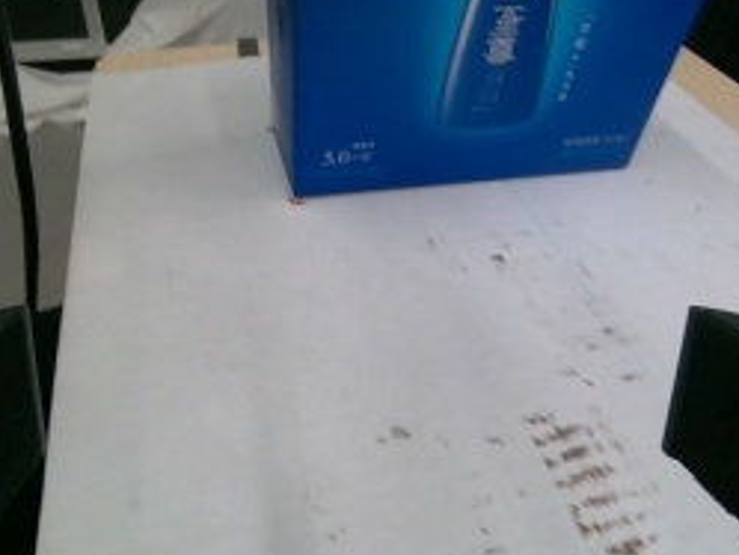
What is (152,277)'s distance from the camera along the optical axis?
0.370 metres

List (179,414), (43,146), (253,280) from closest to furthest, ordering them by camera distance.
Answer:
(179,414) → (253,280) → (43,146)

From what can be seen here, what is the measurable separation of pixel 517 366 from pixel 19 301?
1.134m

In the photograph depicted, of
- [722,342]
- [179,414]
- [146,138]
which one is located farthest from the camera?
[146,138]

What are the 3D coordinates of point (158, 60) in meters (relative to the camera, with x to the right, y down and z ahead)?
(-0.202, -0.208, 0.601)

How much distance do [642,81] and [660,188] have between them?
0.079 metres

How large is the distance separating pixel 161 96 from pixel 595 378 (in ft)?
1.313

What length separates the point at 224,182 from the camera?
1.460ft

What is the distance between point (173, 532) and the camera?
10.22 inches

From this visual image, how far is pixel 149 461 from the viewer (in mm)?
282

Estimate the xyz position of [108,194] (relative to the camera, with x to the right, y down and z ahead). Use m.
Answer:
(-0.179, -0.057, 0.426)

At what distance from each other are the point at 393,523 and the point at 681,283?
237mm

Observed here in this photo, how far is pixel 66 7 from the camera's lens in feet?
5.666

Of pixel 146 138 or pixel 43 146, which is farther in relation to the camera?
pixel 43 146

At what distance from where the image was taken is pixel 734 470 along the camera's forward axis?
0.090 metres

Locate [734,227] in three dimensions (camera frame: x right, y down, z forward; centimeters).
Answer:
(23.4, -3.2, 44.7)

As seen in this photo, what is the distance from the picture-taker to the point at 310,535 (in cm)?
26.5

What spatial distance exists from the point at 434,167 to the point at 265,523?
267 millimetres

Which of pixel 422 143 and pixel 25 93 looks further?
pixel 25 93

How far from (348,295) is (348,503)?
0.128 m

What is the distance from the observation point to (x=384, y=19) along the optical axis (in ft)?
1.203

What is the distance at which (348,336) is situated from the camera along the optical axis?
0.349 meters

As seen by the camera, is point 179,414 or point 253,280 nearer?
point 179,414
